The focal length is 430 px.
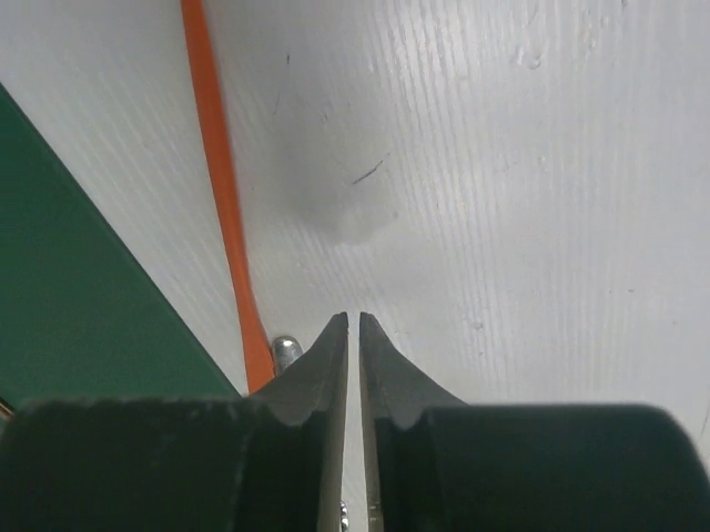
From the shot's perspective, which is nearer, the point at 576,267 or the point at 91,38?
the point at 91,38

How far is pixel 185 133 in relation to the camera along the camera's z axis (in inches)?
5.77

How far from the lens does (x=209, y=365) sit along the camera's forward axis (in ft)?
0.669

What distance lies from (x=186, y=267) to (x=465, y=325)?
124 millimetres

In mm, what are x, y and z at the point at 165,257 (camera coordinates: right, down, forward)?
(-76, -6, 172)

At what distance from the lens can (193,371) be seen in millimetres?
206

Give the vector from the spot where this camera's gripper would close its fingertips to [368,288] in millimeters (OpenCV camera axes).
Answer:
(7, -10, 36)

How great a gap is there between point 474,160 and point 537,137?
0.023m

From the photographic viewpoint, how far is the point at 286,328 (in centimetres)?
19.5

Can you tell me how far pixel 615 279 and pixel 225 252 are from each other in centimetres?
16.7

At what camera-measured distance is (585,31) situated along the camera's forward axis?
0.136 metres

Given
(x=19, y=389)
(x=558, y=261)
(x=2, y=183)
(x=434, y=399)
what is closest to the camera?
(x=434, y=399)

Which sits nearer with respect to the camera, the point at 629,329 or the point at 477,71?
the point at 477,71

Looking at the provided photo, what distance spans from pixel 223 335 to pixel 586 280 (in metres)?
0.163

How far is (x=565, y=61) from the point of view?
0.140 m

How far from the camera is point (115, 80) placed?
0.447 ft

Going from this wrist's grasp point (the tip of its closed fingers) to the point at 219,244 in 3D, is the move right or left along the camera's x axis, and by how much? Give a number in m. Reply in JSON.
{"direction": "left", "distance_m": 0.053}

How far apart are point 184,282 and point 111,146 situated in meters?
0.058

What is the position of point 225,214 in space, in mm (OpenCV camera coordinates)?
(-49, -22, 163)

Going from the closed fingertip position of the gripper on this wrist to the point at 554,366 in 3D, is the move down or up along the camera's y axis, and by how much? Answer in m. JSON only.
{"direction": "down", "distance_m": 0.030}

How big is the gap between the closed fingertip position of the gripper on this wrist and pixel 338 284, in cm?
3.6

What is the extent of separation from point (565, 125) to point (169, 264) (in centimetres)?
15.9

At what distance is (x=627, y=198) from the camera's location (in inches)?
6.62

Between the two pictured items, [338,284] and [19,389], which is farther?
[19,389]

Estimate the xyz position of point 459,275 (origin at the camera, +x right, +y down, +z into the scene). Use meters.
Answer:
(0.044, 0.001, 0.184)

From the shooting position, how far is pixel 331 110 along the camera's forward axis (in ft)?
0.476

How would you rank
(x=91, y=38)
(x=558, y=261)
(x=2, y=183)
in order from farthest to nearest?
(x=558, y=261) > (x=2, y=183) > (x=91, y=38)
